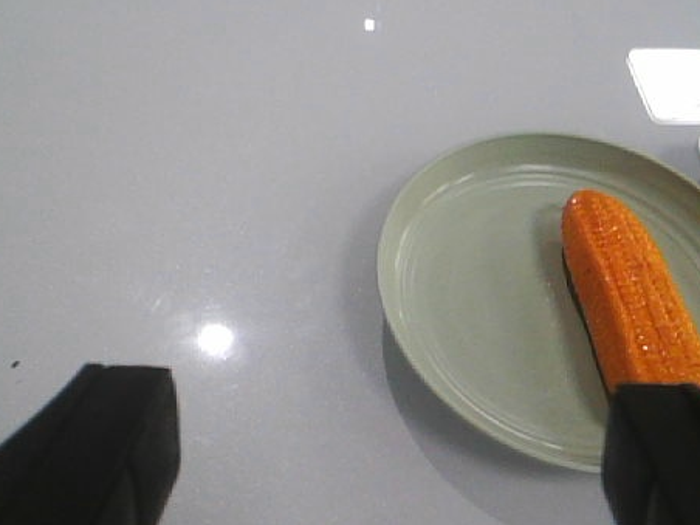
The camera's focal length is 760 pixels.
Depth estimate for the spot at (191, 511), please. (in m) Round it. That's 0.32 m.
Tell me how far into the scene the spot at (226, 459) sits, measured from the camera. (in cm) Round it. Its depth is about 33 cm.
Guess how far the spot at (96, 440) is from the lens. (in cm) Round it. The camera is 9 cm from the spot at (96, 440).
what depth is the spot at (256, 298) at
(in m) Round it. I'd estimate 0.38 m.
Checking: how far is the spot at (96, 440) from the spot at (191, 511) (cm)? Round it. 25 cm
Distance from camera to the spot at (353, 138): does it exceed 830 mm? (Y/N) N.
